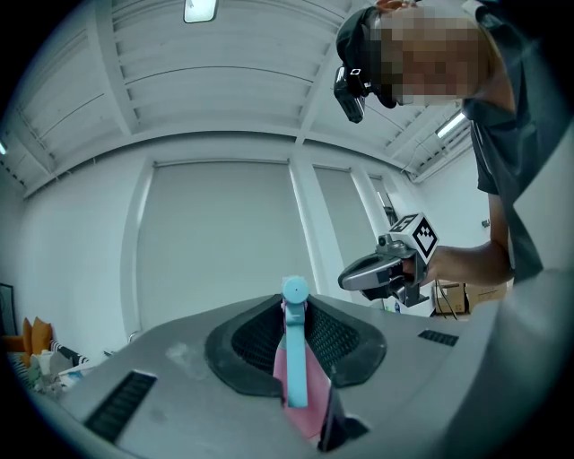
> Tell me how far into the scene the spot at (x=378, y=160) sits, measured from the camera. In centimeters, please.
Approximately 187.4cm.
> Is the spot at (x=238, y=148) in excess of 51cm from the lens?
yes
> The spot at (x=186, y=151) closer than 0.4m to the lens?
no
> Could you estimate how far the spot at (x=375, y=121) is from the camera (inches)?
It's roughly 49.5in from the lens.
